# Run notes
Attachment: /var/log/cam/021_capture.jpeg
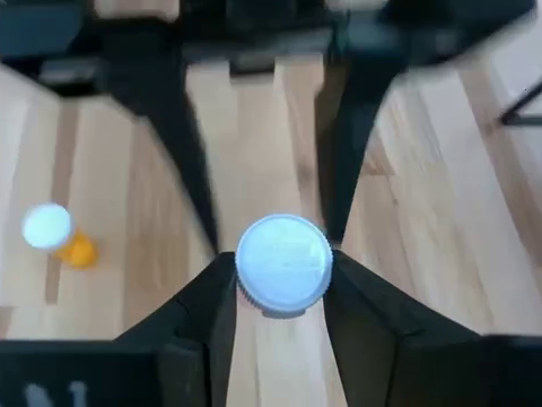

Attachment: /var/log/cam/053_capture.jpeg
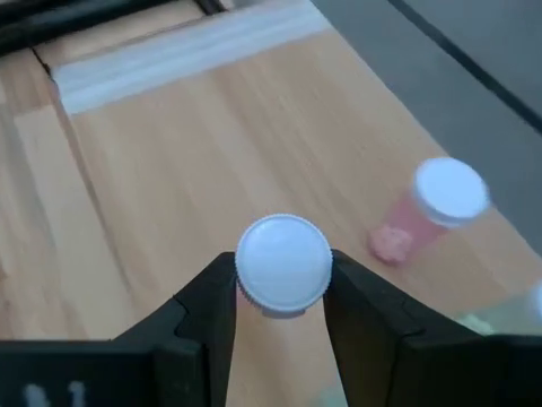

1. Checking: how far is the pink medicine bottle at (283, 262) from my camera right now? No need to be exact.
9 centimeters.
